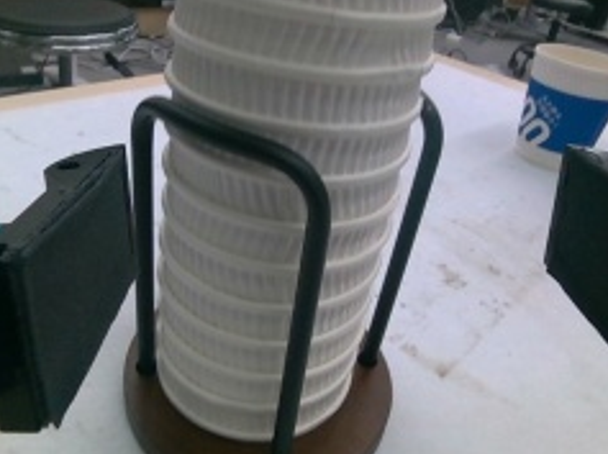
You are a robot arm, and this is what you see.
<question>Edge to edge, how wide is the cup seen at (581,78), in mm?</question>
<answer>64mm</answer>
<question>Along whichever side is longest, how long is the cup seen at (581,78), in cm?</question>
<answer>10.8cm</answer>
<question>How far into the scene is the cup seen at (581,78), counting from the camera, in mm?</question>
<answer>428mm</answer>
